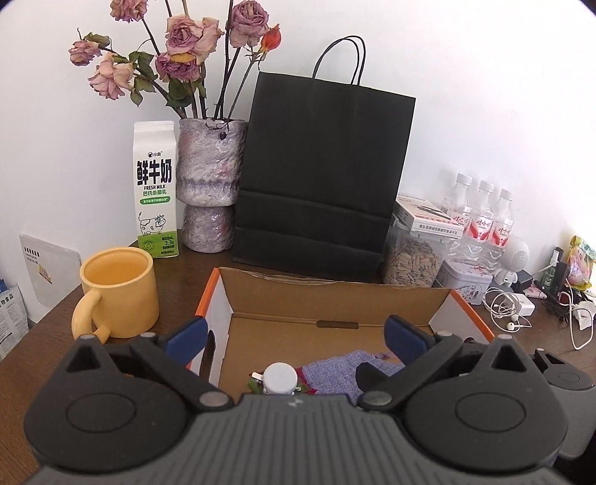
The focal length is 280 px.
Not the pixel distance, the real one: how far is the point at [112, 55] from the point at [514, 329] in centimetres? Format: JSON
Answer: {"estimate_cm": 82.6}
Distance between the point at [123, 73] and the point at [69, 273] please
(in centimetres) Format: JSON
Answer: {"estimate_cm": 76.0}
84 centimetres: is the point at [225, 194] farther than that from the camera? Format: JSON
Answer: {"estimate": false}
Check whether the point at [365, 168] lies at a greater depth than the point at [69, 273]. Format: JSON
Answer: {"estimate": false}
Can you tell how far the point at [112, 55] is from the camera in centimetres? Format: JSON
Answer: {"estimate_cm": 26.5}
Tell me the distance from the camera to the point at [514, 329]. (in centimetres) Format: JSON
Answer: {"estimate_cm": 39.6}
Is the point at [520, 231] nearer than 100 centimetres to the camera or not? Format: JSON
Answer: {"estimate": true}
